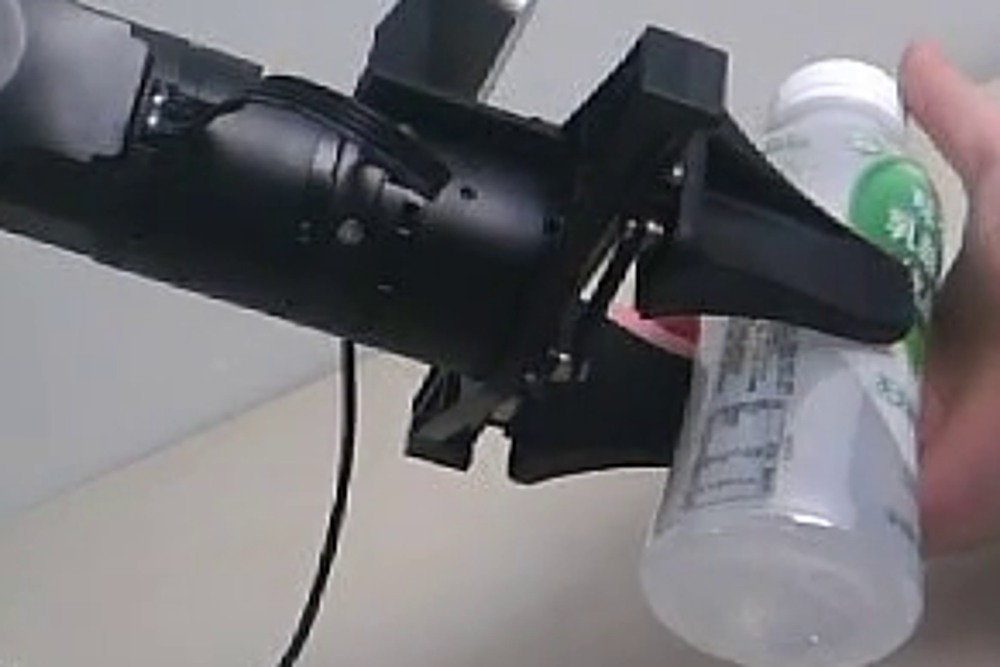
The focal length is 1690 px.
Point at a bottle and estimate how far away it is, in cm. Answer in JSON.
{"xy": [781, 558], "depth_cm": 36.1}
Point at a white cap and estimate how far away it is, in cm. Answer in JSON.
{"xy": [843, 84], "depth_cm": 45.8}
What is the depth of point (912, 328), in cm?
39.8
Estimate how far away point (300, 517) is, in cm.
78.5
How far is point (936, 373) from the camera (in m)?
0.428
